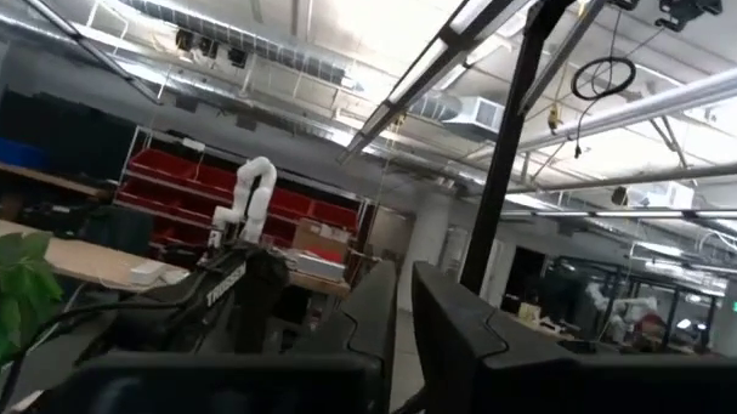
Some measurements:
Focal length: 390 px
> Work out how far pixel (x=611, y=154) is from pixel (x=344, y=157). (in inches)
119.4 inches
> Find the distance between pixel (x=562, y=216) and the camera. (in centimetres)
528.9 centimetres
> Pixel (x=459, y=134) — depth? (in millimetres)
4266 millimetres
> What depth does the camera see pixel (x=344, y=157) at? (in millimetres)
5088 millimetres
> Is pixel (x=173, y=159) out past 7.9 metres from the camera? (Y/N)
N
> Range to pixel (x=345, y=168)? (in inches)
201.7 inches
